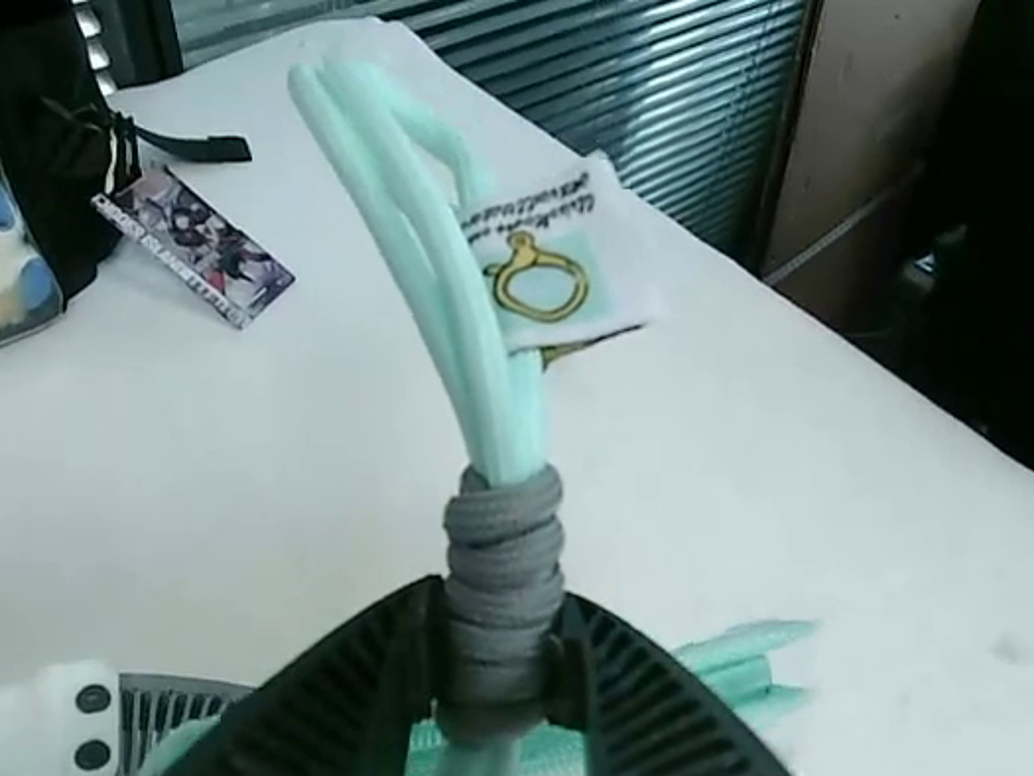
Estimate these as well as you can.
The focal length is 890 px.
Measure longest side of the flat printed card. Reply in plain English.
Answer: Tip to tip, the flat printed card measures about 3.6 inches.
Between the grey wrapped binding and the flat printed card, which is nearer the lens? Reply in plain English.
Answer: In the comparison between the flat printed card and the grey wrapped binding, the closer to the camera is the grey wrapped binding.
The black bag seen at column 22, row 119 and the grey wrapped binding seen at column 501, row 542: distance? Reply in plain English.
Answer: The direct distance between the black bag and the grey wrapped binding works out to 16.1 inches.
